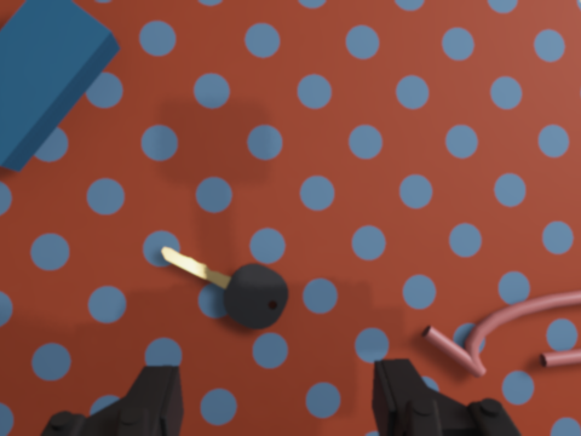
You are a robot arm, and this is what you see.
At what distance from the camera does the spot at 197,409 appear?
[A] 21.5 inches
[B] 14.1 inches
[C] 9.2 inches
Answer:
C
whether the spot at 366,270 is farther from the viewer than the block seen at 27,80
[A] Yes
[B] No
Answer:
A
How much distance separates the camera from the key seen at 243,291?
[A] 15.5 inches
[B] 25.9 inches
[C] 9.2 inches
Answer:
C
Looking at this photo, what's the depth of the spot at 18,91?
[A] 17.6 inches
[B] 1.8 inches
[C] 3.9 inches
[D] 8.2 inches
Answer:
D
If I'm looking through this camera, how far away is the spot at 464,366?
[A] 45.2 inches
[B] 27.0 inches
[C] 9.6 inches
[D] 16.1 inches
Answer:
C
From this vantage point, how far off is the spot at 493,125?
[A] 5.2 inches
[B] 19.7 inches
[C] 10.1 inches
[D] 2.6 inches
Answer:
C
